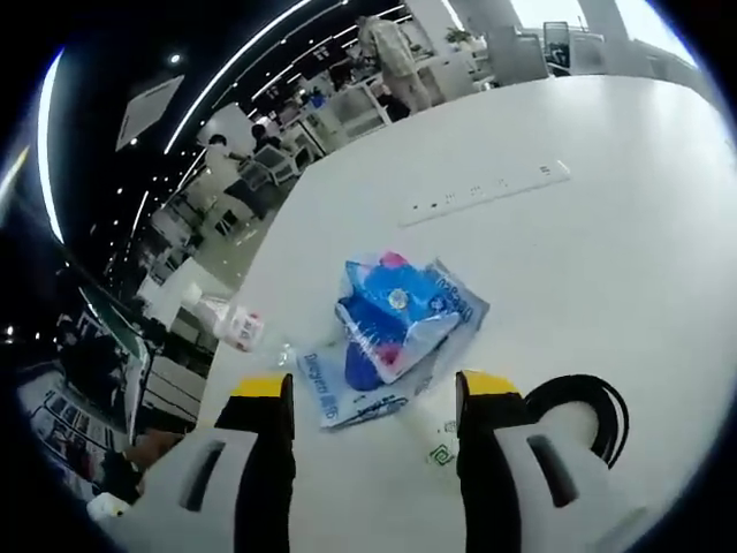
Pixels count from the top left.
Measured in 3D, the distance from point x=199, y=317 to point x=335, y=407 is 0.196 meters.
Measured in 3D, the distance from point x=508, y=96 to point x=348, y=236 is 0.662 meters.
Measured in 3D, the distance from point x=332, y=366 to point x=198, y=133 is 6.014 meters.
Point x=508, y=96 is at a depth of 0.509 meters.
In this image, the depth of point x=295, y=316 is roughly 0.385 meters.
